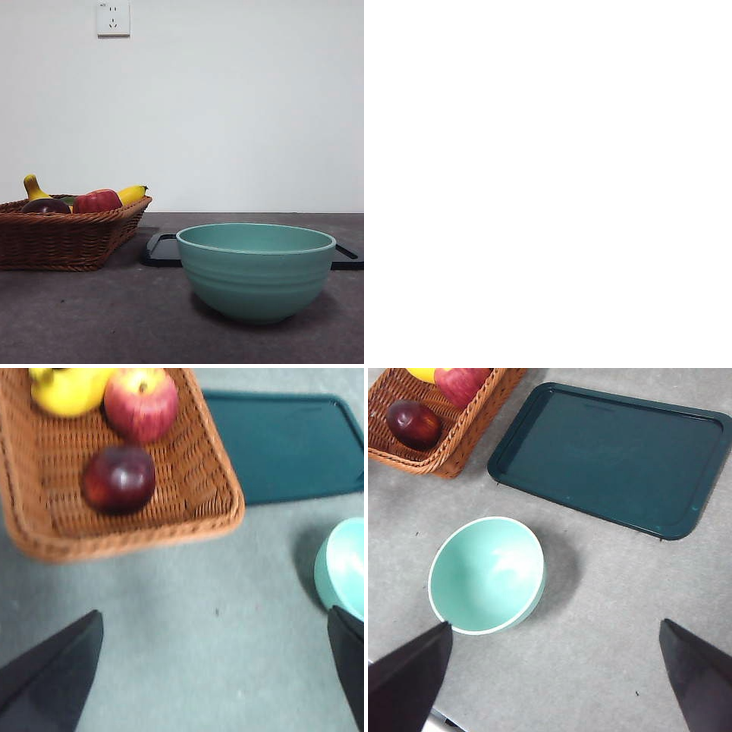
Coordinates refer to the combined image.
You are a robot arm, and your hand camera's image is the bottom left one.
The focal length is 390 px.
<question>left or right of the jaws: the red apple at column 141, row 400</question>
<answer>Left</answer>
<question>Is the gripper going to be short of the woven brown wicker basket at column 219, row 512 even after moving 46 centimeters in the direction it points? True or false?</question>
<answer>False</answer>
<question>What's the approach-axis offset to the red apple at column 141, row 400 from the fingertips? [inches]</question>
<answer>Roughly 10.5 inches</answer>
